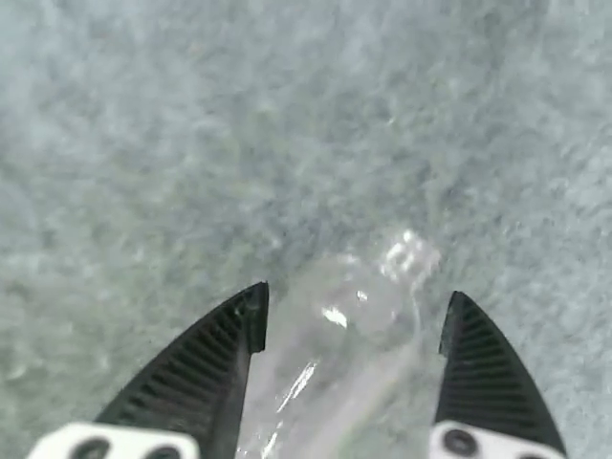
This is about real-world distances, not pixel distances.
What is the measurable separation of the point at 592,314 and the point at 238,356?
0.515 ft

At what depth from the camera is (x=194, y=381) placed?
9.2cm

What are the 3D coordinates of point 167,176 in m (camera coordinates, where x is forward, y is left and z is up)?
(0.132, 0.045, 0.017)

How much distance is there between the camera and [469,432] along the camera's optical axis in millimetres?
75

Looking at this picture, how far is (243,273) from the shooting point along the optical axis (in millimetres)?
144

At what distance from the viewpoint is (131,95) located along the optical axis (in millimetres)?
125

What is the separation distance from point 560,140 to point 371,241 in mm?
80

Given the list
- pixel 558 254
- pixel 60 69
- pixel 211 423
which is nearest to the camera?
pixel 211 423

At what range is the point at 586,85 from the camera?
15.7 cm

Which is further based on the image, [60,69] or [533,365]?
[533,365]

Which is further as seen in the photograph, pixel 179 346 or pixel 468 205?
pixel 468 205

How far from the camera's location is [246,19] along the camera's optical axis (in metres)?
0.127

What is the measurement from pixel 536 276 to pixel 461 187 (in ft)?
0.170

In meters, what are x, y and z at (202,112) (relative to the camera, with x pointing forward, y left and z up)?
(0.130, 0.034, 0.035)

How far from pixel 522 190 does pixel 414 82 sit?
0.059 metres

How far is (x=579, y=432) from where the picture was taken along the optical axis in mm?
199

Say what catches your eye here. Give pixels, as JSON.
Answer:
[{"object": "clear bottle", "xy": [348, 336]}]

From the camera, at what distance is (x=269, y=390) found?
0.158m
